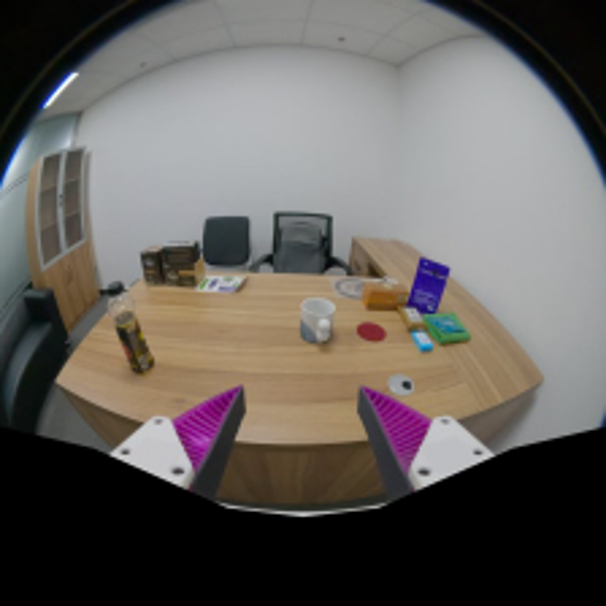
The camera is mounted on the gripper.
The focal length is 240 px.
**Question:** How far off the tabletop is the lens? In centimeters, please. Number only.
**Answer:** 41

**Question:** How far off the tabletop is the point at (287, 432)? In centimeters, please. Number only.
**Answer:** 0

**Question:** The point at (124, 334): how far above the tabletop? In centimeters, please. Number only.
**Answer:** 12

